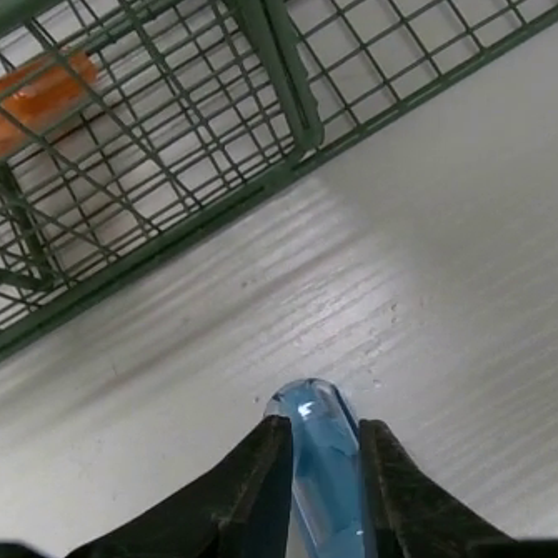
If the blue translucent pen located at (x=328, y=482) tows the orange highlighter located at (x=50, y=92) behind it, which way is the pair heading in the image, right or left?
right
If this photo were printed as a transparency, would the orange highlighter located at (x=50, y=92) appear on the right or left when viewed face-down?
right
